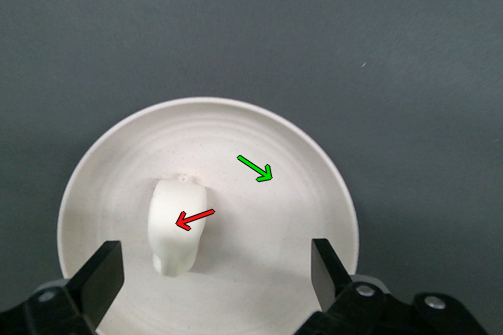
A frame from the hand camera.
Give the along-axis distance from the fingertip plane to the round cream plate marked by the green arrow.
6.3 centimeters
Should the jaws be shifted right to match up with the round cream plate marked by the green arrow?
yes
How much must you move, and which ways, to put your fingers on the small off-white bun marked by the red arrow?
2.8 centimeters to the left, 0.4 centimeters up and 4.2 centimeters forward
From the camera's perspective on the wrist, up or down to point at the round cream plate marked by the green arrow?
up
